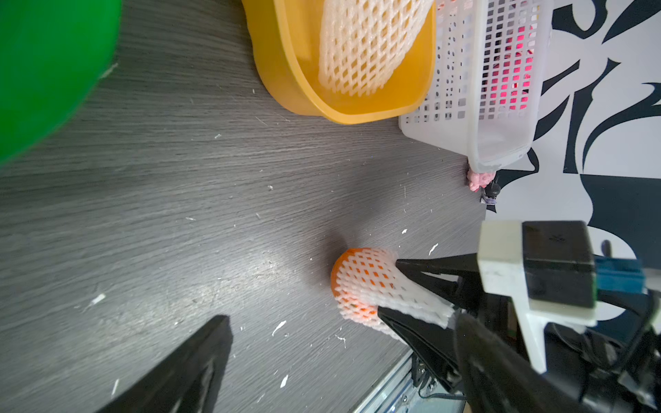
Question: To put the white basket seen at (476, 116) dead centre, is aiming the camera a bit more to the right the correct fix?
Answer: yes

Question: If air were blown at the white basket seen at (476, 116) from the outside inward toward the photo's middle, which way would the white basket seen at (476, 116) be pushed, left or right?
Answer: left

